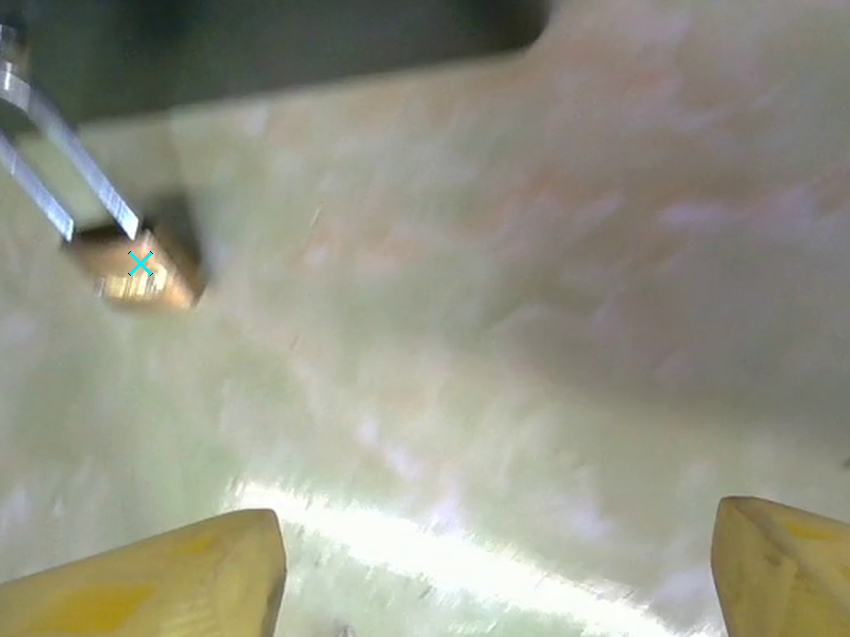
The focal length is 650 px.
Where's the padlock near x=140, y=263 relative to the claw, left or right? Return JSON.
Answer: {"answer": "left"}
